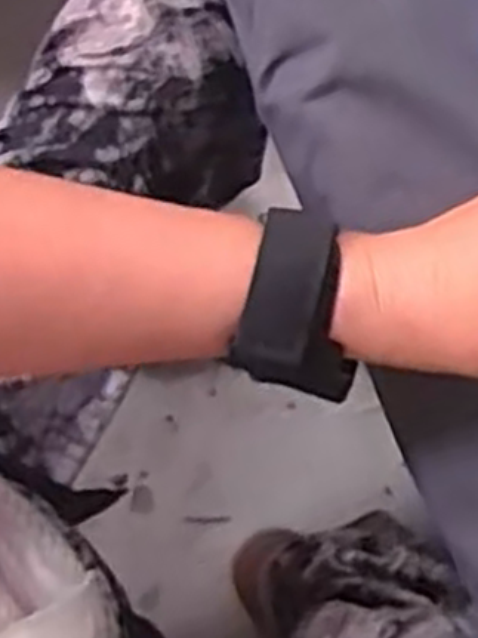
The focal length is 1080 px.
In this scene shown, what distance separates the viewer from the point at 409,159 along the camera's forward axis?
15.76 inches

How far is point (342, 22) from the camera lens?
1.318ft

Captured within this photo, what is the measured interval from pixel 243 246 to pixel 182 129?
13.0 cm

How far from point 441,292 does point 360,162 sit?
0.083m

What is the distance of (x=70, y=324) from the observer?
0.337 metres

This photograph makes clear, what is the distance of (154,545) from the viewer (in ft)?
2.763

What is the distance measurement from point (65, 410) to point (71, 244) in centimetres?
20.3

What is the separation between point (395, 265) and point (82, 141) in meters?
0.170

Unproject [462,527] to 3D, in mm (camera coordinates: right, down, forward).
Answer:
(78, 72, 406)

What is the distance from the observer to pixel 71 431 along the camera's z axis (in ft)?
1.729

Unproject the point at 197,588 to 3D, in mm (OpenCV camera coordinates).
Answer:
(-33, 196, 838)

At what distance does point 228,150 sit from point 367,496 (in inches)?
17.51

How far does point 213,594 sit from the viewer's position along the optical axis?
0.838 meters

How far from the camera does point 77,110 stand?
454mm

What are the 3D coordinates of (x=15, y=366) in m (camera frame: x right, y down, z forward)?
(-0.073, 0.015, 0.350)

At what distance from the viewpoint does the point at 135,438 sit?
851mm

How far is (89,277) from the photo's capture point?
0.330 metres
